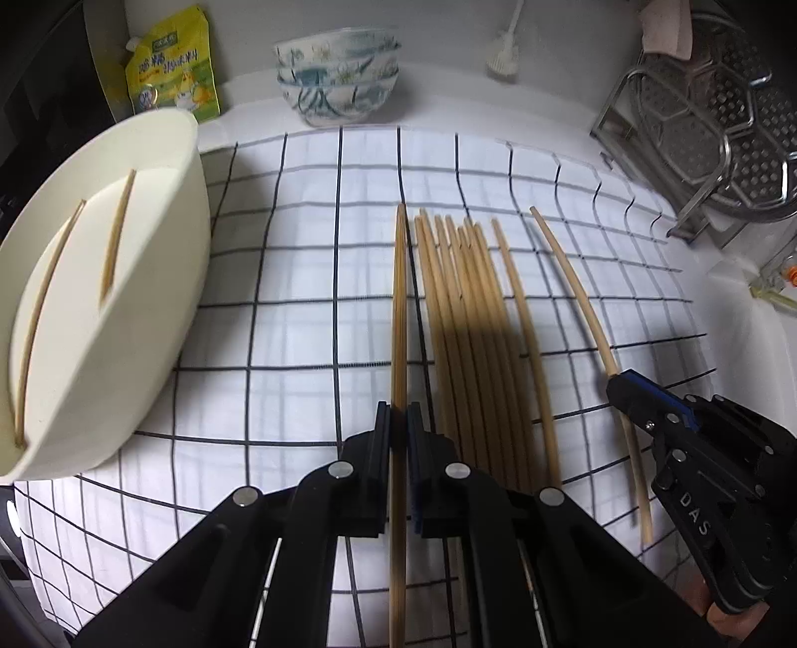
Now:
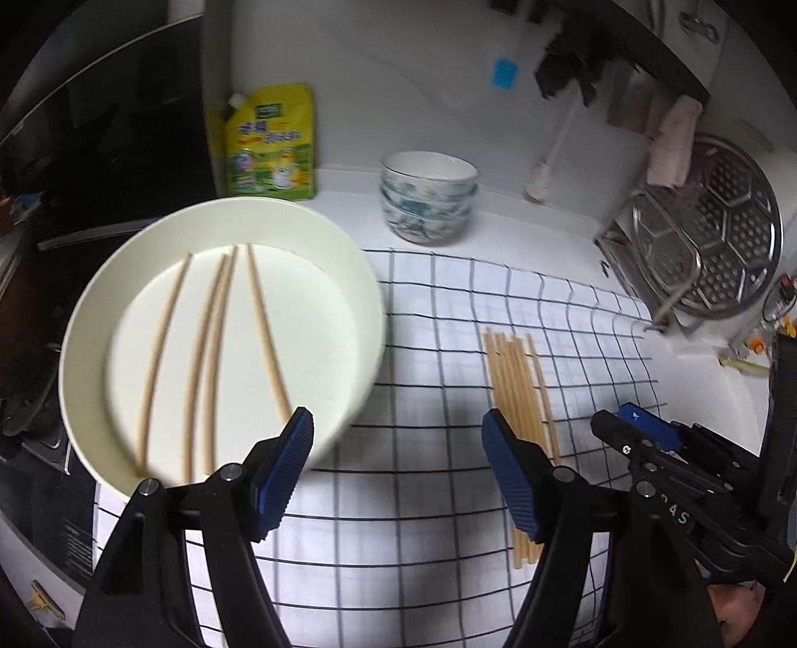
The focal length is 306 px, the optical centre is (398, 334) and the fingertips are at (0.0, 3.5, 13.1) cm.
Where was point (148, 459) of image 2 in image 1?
[24, 428]
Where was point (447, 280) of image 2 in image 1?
[361, 156]
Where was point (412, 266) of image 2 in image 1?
[312, 147]
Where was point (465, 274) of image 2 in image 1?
[389, 146]
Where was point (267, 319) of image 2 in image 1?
[118, 245]
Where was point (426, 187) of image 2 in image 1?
[315, 46]
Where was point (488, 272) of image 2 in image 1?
[425, 142]
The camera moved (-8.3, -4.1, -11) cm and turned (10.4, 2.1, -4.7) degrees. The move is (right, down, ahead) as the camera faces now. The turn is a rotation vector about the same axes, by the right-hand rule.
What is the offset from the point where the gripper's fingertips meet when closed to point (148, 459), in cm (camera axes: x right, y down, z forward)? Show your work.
Match in image 1: (24, 428)
Lens distortion: too large to triangulate
Depth by eye ≈ 16.6 cm
Right of the camera ≈ -19.8 cm
Down from the camera ≈ 9.8 cm
Offset = (right, down, depth) - fingertips = (-19.8, 9.8, 16.6) - (0.0, 3.5, 13.1) = (-19.8, 6.3, 3.5) cm
Between the fingers? no
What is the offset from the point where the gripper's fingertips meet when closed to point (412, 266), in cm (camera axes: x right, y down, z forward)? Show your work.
Match in image 1: (312, 147)
Lens distortion: too large to triangulate
Depth by eye ≈ 34.0 cm
Right of the camera ≈ 1.6 cm
Down from the camera ≈ -7.7 cm
Offset = (right, down, depth) - fingertips = (1.6, -7.7, 34.0) - (0.0, 3.5, 13.1) = (1.6, -11.2, 20.9) cm
Between the fingers? no
